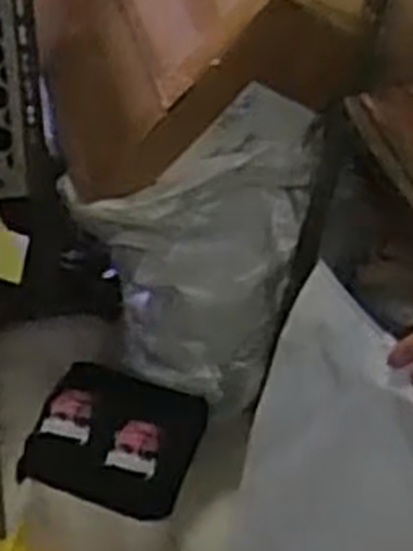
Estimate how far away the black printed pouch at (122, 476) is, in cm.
162.7
